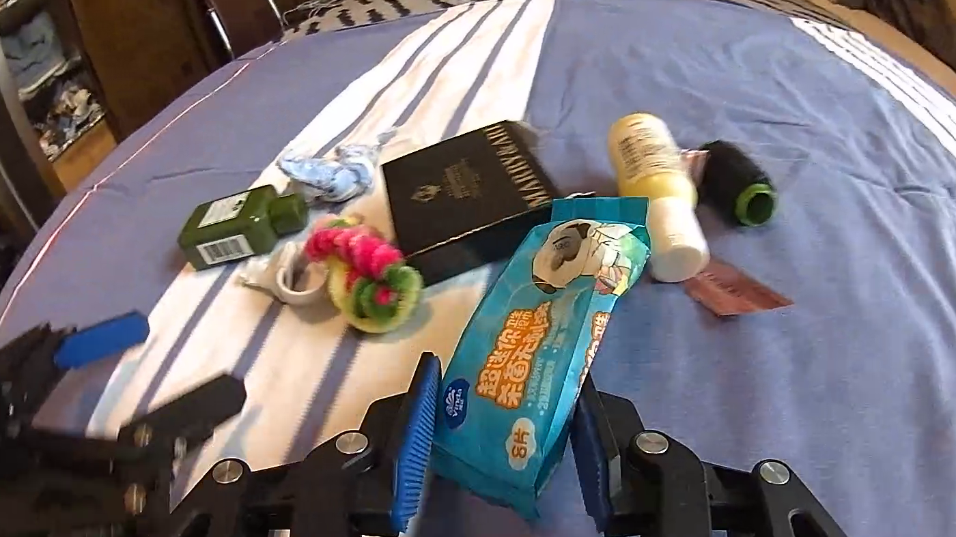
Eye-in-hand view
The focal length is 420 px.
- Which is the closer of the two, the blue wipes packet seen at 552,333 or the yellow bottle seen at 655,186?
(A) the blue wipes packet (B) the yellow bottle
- A
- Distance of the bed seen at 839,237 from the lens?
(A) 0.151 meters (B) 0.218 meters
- A
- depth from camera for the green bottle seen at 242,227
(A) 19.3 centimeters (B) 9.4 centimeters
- A
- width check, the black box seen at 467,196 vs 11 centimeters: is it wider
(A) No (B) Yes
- A
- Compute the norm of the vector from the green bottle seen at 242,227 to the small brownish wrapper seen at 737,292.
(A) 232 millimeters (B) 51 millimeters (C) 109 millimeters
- A
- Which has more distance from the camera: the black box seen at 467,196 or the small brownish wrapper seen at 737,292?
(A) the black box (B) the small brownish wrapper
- A
